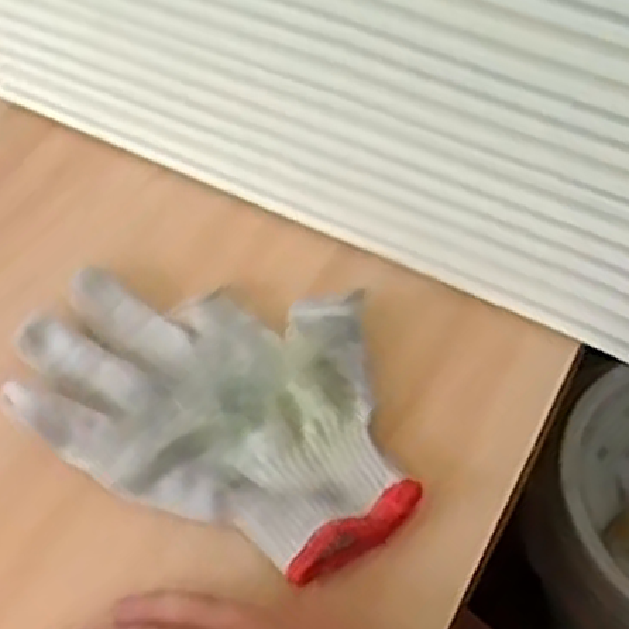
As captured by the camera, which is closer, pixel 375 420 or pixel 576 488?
pixel 375 420

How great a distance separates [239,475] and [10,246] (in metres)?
0.179

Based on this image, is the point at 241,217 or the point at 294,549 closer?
the point at 294,549

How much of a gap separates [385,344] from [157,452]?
11.3 centimetres

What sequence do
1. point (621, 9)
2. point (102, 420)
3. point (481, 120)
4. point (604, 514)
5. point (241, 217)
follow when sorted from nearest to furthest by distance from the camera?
1. point (621, 9)
2. point (481, 120)
3. point (102, 420)
4. point (241, 217)
5. point (604, 514)

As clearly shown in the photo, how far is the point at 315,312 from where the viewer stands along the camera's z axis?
0.472 meters

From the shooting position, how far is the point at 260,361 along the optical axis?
47.1 centimetres

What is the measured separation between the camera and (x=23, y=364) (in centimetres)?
47.1

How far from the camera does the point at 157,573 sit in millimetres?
423

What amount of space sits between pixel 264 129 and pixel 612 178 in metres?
0.167

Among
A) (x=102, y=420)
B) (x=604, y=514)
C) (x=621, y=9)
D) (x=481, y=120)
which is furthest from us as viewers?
(x=604, y=514)

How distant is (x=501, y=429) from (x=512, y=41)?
18.3 cm

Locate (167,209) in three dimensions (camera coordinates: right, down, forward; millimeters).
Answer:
(-77, -56, 536)

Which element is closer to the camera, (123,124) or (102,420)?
(102,420)

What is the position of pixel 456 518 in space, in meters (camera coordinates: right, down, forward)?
(0.059, 0.084, 0.443)

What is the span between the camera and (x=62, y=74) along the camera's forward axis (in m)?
0.528

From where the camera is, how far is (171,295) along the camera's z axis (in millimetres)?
508

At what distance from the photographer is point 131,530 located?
433 millimetres

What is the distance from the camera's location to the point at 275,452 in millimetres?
445

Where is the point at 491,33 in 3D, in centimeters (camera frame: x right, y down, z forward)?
(6.4, -10.1, 36.2)

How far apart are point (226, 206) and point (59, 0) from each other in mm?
133

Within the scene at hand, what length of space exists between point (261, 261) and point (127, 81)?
0.112 m

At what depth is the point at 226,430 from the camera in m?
0.449
